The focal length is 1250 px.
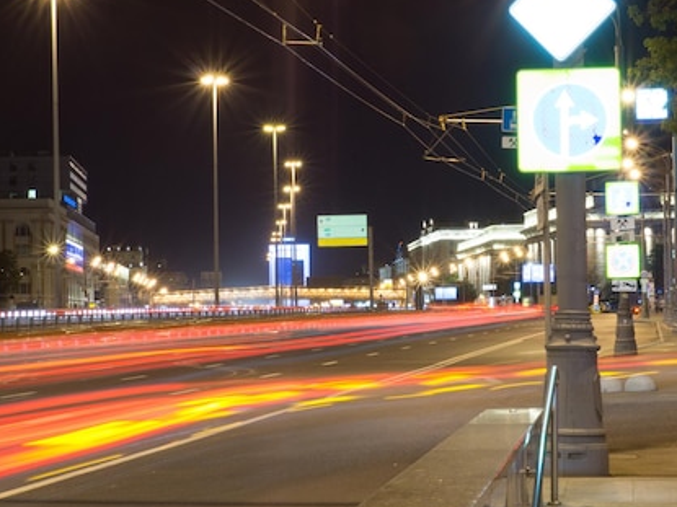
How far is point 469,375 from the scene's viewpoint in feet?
94.3

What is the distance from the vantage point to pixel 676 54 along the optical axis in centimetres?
2581

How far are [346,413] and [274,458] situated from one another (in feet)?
18.6

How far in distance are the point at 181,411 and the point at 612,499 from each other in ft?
40.3

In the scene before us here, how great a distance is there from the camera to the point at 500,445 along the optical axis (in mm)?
8612

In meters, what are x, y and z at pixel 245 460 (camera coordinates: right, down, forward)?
(-1.08, 2.40, 14.58)

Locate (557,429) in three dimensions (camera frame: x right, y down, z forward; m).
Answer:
(1.81, 1.46, 10.34)

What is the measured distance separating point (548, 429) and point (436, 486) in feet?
7.49

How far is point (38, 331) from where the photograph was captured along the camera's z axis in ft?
179

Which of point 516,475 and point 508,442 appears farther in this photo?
point 508,442

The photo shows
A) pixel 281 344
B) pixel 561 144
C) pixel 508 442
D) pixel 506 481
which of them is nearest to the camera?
pixel 506 481

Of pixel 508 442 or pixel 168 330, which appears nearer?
pixel 508 442

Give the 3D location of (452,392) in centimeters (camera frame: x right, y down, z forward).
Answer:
(218, 264, 2381)

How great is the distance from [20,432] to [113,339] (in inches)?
1203

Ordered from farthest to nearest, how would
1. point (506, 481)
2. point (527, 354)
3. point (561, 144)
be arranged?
point (527, 354), point (561, 144), point (506, 481)

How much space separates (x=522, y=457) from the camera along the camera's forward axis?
753cm

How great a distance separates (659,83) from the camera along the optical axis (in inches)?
1052

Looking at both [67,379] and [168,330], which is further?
[168,330]

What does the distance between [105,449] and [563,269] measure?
7445 millimetres

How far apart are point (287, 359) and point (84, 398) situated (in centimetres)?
1516

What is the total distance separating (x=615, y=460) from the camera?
12.5m

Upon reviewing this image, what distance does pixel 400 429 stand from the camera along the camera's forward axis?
1742 cm

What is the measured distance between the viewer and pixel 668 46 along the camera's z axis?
85.1 ft
